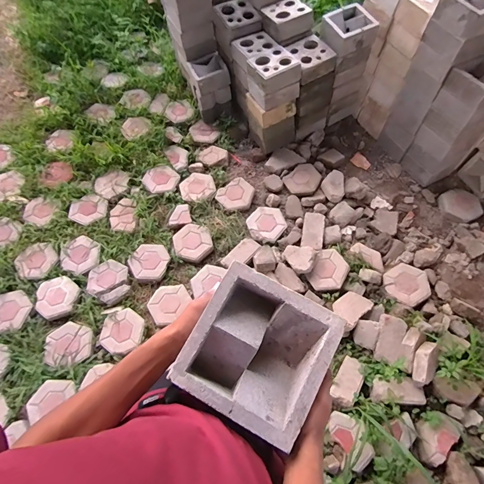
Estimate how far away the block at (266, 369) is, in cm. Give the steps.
Endpoints: (197, 320), (318, 393)
Actual size ≈ 21.4 cm
Size in pixels = sqrt((318 - 197)^2 + (393 - 320)^2) = 141 px
Focal length ≈ 320 px
Distance from the camera = focal length * actual size / size in pixels = 320 * 21.4 / 141 = 48.6 cm
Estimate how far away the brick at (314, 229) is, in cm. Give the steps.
Endpoints: (318, 213), (314, 249)
Actual size ≈ 19.6 cm
Size in pixels = sqrt((318 - 314)^2 + (249 - 213)^2) = 36 px
Distance from the camera = focal length * actual size / size in pixels = 320 * 19.6 / 36 = 174.2 cm
